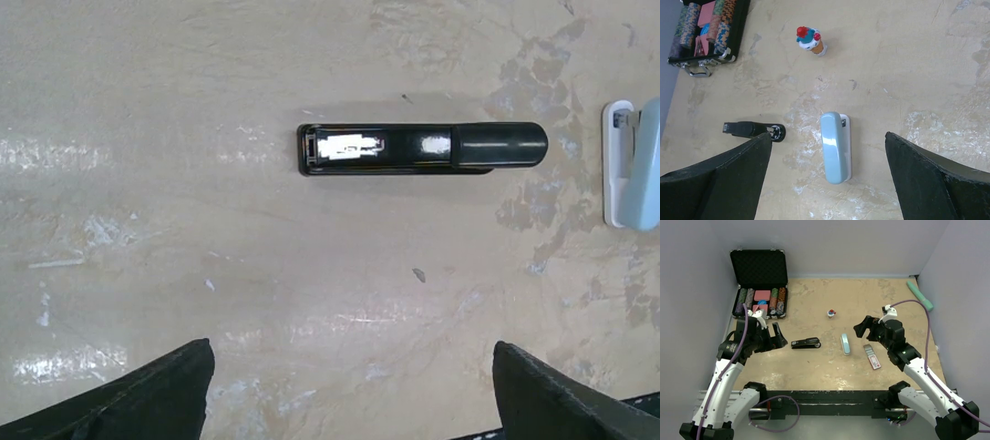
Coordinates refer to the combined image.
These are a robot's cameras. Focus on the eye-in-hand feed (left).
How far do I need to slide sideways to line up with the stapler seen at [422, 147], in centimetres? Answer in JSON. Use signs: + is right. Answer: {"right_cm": 3.5}
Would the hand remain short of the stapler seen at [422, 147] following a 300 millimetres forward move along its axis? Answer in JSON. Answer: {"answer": false}
